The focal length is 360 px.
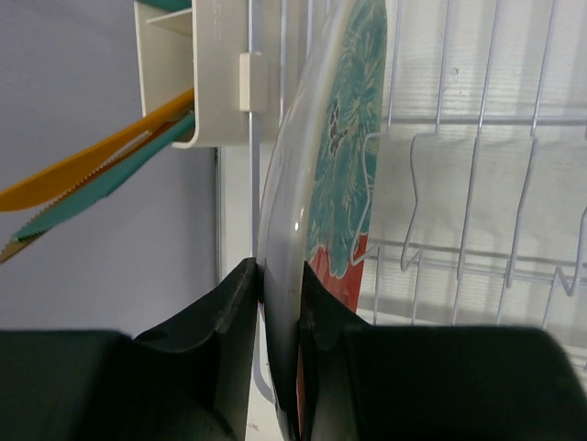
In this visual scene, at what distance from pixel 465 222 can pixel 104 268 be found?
0.887 feet

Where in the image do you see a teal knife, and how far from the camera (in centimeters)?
(103, 183), 16.1 centimeters

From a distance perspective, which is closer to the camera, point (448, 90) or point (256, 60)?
point (256, 60)

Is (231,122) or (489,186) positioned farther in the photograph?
(489,186)

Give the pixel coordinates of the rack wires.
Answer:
(477, 184)

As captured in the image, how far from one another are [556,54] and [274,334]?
0.266 m

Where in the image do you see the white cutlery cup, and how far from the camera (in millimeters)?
[206, 73], 169 millimeters

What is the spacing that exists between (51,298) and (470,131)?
30.6 cm

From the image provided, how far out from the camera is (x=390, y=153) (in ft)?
0.940

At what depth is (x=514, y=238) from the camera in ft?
0.881

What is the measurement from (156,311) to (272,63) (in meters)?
0.227

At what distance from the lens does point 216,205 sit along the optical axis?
36.2 centimetres

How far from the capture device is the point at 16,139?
0.185 metres

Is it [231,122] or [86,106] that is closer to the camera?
[231,122]

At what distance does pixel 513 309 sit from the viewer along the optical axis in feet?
0.915

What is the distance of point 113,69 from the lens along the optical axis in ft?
0.765

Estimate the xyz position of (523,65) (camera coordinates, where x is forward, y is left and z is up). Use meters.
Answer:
(0.243, -0.160, 0.110)

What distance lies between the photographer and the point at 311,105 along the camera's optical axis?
0.342 feet

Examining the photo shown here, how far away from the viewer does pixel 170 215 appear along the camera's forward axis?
315 millimetres

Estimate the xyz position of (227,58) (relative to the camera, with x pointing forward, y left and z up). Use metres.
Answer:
(0.178, 0.031, 0.084)
